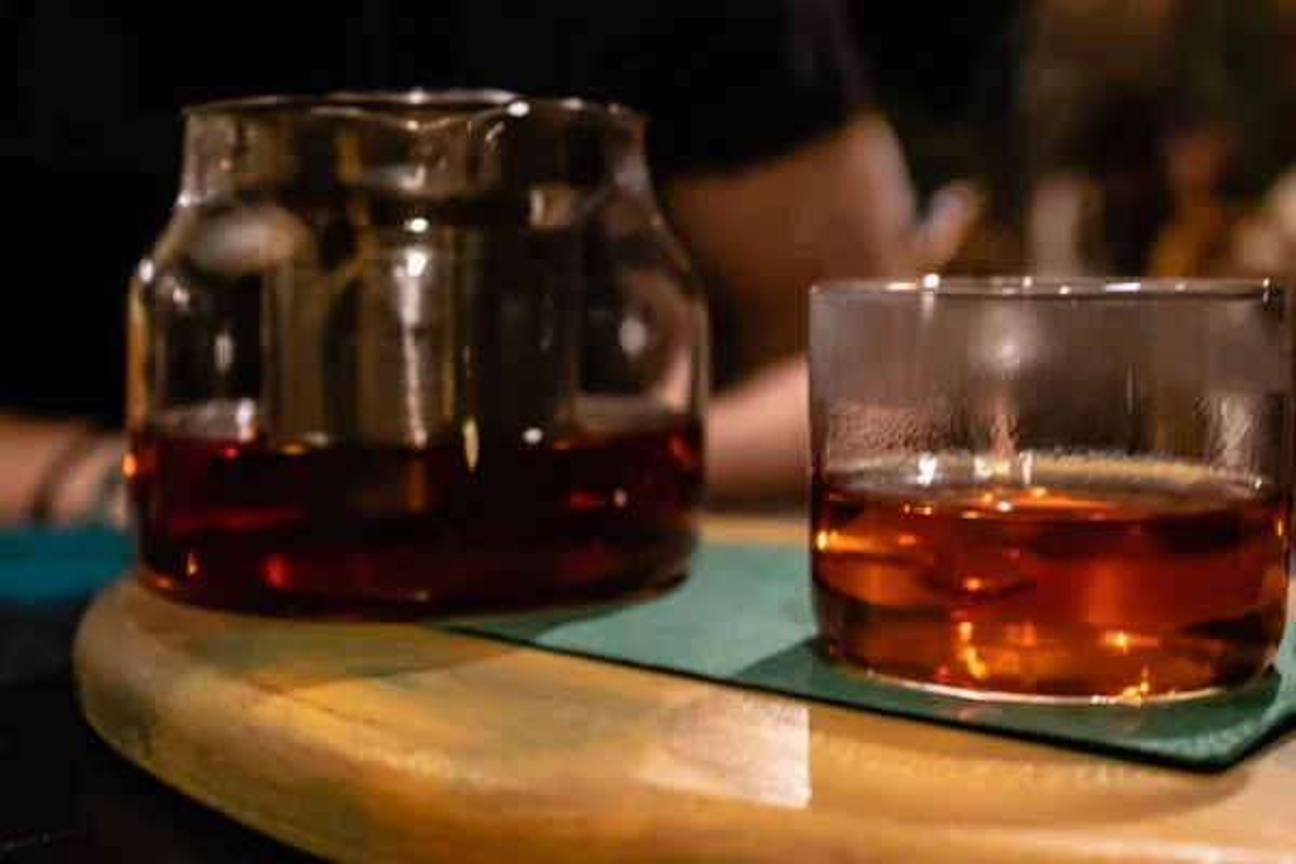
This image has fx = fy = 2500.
The depth offset of point (655, 586) relative to the whiskey glass at (1053, 484) is 7 cm.
Measured point to point, the glass teapot at (413, 359) and the glass pitcher rim at (413, 100) are 5 cm apart.
The distance from the camera to the glass teapot at (413, 359) comes out to 48 cm.
